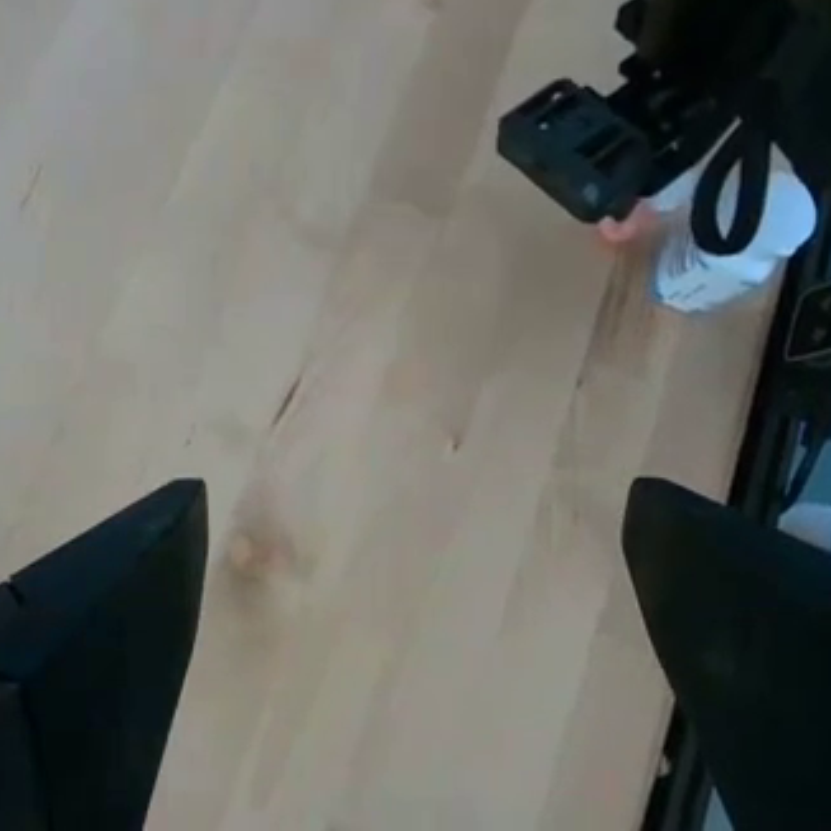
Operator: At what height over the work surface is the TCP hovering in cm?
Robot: 30.4
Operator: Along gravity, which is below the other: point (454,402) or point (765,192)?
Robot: point (454,402)
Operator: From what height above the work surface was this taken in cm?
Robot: 41.3
